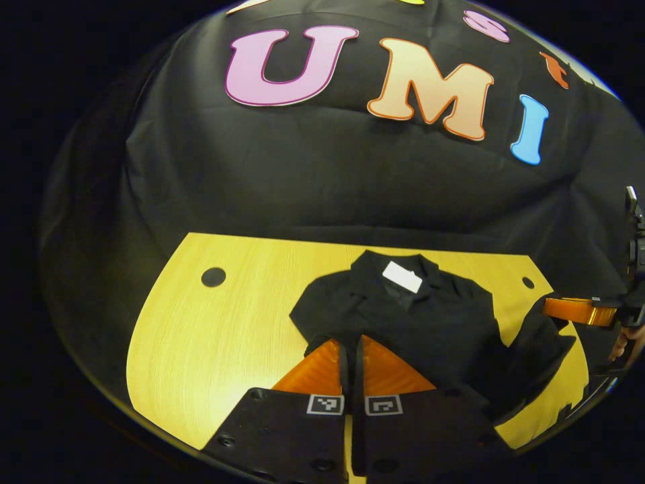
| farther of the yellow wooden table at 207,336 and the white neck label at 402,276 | The white neck label. |
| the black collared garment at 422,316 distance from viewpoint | 30.9 centimetres. |
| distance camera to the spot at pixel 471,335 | 26.2 centimetres. |
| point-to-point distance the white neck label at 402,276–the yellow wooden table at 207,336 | 37.4 centimetres. |
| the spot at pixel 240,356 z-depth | 24.3 centimetres. |
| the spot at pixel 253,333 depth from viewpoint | 27.9 centimetres. |
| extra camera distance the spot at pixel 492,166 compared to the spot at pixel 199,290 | 9.0 centimetres. |
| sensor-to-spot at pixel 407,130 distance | 40.3 centimetres. |
